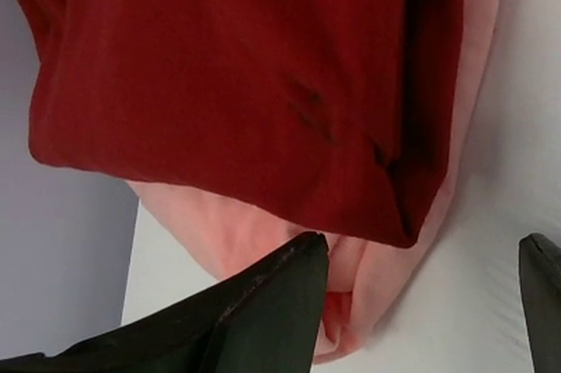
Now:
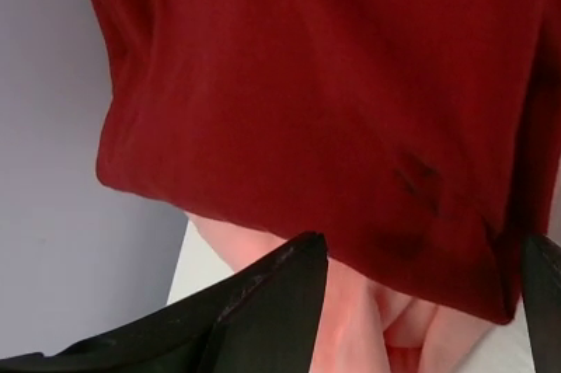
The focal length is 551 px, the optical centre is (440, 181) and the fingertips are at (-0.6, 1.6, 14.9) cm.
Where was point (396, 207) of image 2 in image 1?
[295, 142]
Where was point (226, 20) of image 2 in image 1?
out of view
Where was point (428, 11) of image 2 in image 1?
out of view
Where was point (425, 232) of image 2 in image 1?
[324, 163]
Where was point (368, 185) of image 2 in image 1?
[267, 122]
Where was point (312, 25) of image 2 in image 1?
out of view
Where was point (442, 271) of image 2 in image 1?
[344, 199]
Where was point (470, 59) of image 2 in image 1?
out of view
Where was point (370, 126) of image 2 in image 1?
[260, 60]
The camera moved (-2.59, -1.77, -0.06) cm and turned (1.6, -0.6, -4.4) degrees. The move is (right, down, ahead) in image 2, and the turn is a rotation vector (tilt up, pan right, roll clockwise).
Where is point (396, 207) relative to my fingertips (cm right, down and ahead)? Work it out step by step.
Same point in image 1: (295, 142)
Lens distortion: small
Without the rotation = (295, 142) rotated by (-1.6, 0.6, 4.4) degrees = (304, 147)
Parallax in x = 304 - 396 = -92 px
Pixels from centre = 304 - 440 = -136 px
Depth = (focal length * move right - pixels from centre * move ahead) / parallax = (551 * (-2.59) - (-136) * (-0.06)) / (-92) = (-1427.09 - 8.16) / (-92) = -1435.25 / (-92) = 15.6 cm
Right of the camera = (x - centre x) * depth / focal length = (396 - 440) * 15.6 / 551 = -1.2 cm
Down from the camera = (y - centre y) * depth / focal length = (207 - 181) * 15.6 / 551 = 0.7 cm
Offset = (right, down, depth) - fingertips = (-1.2, 0.7, 15.6) - (-0.6, 1.6, 14.9) = (-0.6, -0.9, 0.7) cm
Would closing now pinch that exact spot? maybe
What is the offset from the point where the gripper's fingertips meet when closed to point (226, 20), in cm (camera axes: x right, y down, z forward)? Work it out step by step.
Same point in image 1: out of view, so can't triangulate
Estimated depth ~ 18.3 cm
Right of the camera = (x - centre x) * depth / focal length = (226 - 440) * 18.3 / 551 = -7.1 cm
Down from the camera = (y - centre y) * depth / focal length = (20 - 181) * 18.3 / 551 = -5.3 cm
Offset = (right, down, depth) - fingertips = (-7.1, -5.3, 18.3) - (-0.6, 1.6, 14.9) = (-6.5, -6.9, 3.4) cm
Would closing now pinch that exact spot? no
